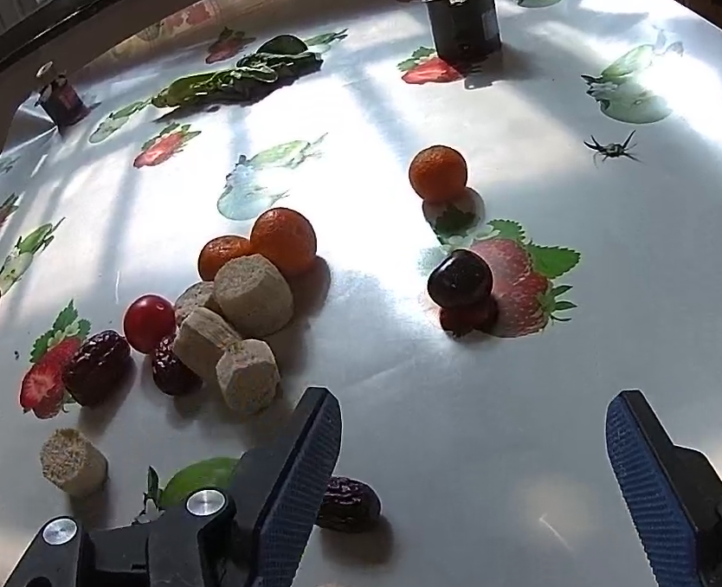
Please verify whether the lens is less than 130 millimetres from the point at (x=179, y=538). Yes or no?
yes
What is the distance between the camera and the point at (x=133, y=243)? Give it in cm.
The camera sees the point at (x=133, y=243) at a depth of 36.0 centimetres.
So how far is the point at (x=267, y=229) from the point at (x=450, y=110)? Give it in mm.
From the point at (x=267, y=229) to the point at (x=450, y=110) it is 172 millimetres.
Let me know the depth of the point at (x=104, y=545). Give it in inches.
Looking through the camera, the point at (x=104, y=545) is about 3.0 inches away.
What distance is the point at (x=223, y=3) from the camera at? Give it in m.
The point at (x=223, y=3) appears at a camera distance of 0.662 metres.
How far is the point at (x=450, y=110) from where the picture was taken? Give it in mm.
The depth of the point at (x=450, y=110) is 354 millimetres.
